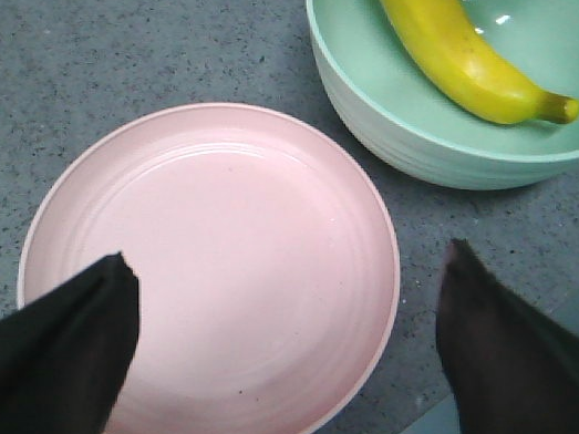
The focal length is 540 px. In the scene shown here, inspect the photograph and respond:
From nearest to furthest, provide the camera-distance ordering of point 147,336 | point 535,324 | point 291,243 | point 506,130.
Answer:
point 535,324
point 147,336
point 291,243
point 506,130

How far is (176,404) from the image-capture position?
0.903ft

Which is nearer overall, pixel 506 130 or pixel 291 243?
pixel 291 243

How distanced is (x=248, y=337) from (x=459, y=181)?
137 mm

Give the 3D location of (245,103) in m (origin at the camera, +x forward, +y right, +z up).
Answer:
(0.364, -0.030, 0.077)

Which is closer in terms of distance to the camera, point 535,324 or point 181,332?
point 535,324

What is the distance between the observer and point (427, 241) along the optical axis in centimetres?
32.5

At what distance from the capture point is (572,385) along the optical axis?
0.07 m

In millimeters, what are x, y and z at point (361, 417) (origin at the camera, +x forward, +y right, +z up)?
(282, 36, -100)

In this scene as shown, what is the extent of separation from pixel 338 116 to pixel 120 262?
0.913ft

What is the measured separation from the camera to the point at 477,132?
0.34 m

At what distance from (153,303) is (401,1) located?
0.737 ft

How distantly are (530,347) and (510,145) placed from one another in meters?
0.28

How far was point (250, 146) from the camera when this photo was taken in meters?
0.34

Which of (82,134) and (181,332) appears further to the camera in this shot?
(82,134)

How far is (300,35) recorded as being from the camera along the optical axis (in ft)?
1.29

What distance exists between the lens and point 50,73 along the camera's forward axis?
0.37 metres

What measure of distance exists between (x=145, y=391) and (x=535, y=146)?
259mm

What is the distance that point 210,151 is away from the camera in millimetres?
338

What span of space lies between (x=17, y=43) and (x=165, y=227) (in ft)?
0.61

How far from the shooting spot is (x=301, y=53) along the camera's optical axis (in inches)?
15.19

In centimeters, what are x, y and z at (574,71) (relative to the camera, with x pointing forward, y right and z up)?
(32.6, 17.4, 8.9)

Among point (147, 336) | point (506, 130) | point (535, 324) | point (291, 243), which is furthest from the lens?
point (506, 130)
